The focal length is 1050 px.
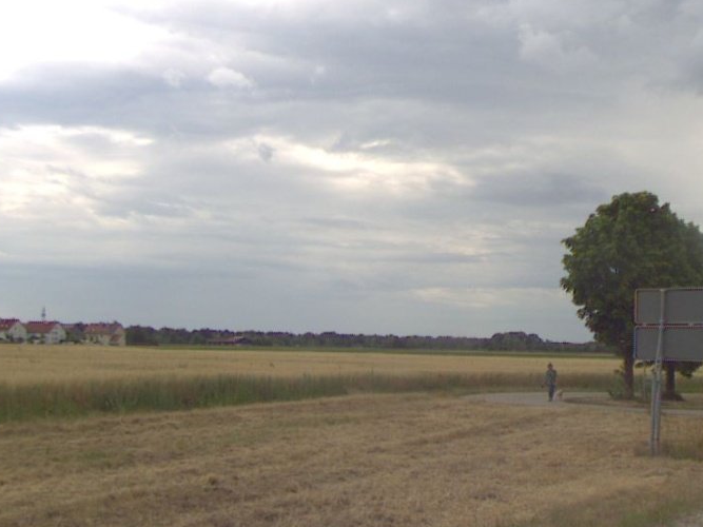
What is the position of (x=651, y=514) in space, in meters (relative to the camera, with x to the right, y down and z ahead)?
(2.86, 2.29, 9.70)

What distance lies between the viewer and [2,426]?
19590 mm

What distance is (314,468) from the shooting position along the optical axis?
14.5m

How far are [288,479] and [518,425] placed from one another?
1196 centimetres

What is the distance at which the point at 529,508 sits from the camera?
1110cm

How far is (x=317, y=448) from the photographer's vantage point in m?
17.2

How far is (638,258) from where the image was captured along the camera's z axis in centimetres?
4131

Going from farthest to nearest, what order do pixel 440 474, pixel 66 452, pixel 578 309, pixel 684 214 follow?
pixel 684 214 → pixel 578 309 → pixel 66 452 → pixel 440 474

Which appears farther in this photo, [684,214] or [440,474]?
[684,214]

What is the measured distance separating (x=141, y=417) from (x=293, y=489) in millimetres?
11987

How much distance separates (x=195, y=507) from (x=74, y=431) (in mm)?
9398

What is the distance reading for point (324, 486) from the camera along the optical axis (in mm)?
12336

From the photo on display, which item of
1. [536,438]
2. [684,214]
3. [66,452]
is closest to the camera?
[66,452]

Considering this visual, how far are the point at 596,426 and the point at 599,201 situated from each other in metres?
21.3

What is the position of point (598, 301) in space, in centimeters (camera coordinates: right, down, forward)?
(980, 146, 4129)

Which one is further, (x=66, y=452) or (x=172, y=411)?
(x=172, y=411)

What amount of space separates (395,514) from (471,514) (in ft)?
3.12

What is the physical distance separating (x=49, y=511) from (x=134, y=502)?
90 centimetres

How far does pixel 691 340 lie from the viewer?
60.2 feet

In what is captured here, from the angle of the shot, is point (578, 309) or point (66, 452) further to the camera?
point (578, 309)

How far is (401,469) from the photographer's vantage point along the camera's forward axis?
1475cm

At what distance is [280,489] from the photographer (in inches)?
481

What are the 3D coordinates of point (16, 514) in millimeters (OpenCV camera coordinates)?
(-3161, 2284, 9804)
